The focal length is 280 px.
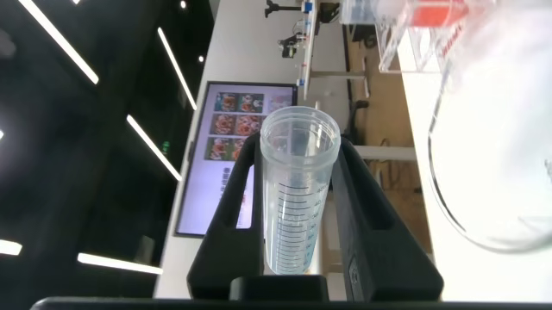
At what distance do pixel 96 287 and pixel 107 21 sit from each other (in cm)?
405.8

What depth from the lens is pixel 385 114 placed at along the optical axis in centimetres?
253.9

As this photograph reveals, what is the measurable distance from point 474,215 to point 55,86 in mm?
4354

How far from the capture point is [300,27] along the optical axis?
2.823 m

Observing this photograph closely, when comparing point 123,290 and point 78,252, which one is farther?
point 123,290

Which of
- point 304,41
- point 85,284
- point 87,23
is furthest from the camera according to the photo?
point 85,284

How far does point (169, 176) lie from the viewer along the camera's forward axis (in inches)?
237.35

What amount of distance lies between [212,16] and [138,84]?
9.129 ft

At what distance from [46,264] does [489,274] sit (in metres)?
4.665

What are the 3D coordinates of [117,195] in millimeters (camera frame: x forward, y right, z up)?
(4602, -2548, -693)

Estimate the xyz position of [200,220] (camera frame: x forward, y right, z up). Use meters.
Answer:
(2.829, -0.718, -0.678)

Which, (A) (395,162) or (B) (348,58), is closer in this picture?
(A) (395,162)

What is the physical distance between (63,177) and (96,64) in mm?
1652

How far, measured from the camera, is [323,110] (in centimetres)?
382.4

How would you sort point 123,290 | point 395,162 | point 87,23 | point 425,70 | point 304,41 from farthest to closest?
1. point 123,290
2. point 87,23
3. point 304,41
4. point 395,162
5. point 425,70

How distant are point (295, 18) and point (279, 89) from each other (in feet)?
5.194

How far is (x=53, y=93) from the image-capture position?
11.150 ft

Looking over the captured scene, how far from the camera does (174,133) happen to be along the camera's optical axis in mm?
6111

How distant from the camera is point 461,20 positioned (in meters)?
0.252

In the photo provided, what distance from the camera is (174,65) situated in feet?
19.074

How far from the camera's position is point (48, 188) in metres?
3.445

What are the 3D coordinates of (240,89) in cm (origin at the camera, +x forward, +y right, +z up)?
(347.0, -38.5, 80.0)

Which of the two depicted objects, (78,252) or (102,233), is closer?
(78,252)
